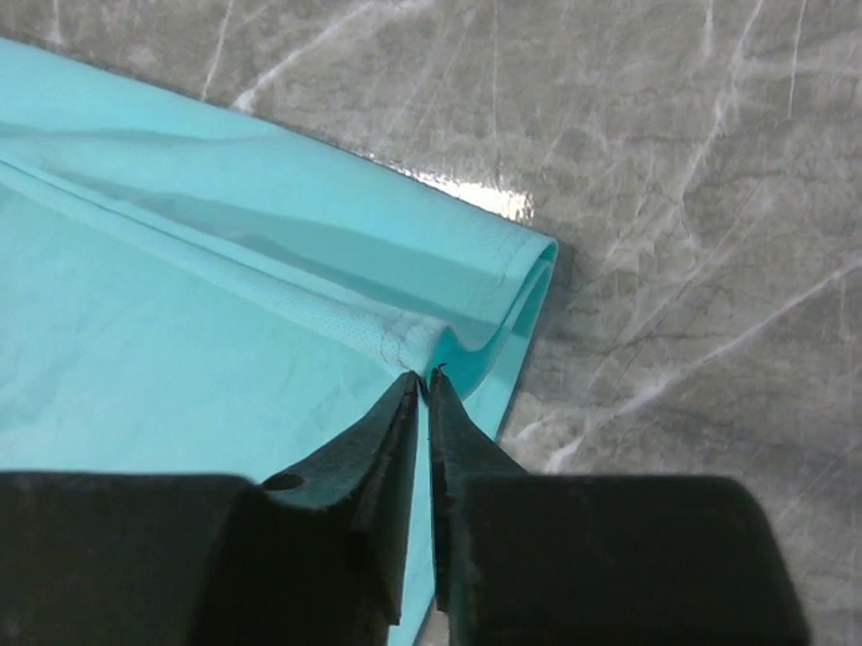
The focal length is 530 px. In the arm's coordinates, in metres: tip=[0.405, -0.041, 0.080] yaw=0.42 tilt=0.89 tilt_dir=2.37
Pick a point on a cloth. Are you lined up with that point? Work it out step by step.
Cloth: at (166, 211)
Where the gripper would land if lowered vertically: (473, 366)
Gap right in the picture ≈ -0.163 m
Gap up in the picture ≈ 0.063 m
Picture right, in the arm's axes = (cos(yaw), sin(yaw)) = (cos(0.42), sin(0.42)) = (0.913, 0.408)
Picture up, in the arm's axes = (-sin(yaw), cos(yaw)) = (-0.408, 0.913)
Move = gap right × picture right + gap up × picture up = -0.163 × (0.913, 0.408) + 0.063 × (-0.408, 0.913) = (-0.175, -0.009) m
New position = tip + move = (0.405, -0.041) + (-0.175, -0.009) = (0.230, -0.050) m
Length of the move = √((-0.175)² + (-0.009)²) = 0.175 m
Lined up (within 0.02 m)? 0.175 ≥ 0.02, so no
